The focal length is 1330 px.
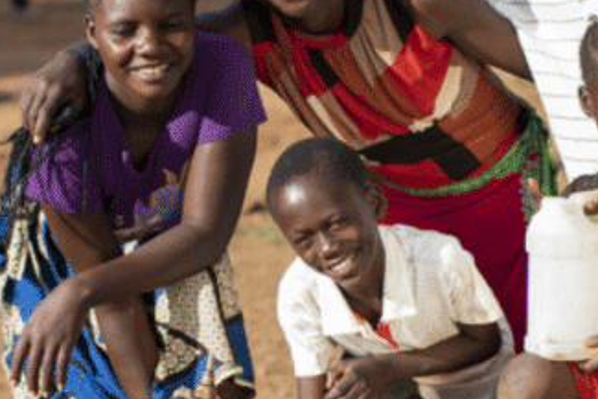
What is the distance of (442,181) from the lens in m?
2.93

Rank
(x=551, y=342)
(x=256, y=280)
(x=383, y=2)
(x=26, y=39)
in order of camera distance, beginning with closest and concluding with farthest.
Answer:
(x=551, y=342) < (x=383, y=2) < (x=256, y=280) < (x=26, y=39)

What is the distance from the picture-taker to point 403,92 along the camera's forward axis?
283cm

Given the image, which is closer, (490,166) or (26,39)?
(490,166)

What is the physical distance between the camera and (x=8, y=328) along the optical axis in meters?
2.78

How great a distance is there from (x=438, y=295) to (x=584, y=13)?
2.06 feet

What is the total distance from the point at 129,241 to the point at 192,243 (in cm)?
19

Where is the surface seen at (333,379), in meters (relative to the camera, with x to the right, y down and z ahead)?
(0.07, 0.33, 2.48)

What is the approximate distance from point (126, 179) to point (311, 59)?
490 millimetres

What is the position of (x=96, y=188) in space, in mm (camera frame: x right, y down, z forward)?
(-385, -21, 2555)

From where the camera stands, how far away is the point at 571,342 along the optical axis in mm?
2324

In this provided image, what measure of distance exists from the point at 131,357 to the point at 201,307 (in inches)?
6.6

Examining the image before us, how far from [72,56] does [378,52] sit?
0.64m

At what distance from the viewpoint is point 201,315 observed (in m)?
2.68

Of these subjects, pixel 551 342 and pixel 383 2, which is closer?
pixel 551 342

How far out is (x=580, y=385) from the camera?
2.43m

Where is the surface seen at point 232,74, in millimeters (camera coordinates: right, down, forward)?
(-128, -241, 2566)

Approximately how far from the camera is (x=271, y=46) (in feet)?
9.27

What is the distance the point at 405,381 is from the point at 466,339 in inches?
6.6

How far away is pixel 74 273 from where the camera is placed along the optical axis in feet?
8.75

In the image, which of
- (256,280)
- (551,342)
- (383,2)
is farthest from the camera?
(256,280)

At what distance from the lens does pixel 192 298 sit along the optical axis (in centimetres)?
268

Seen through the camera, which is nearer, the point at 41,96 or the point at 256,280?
the point at 41,96
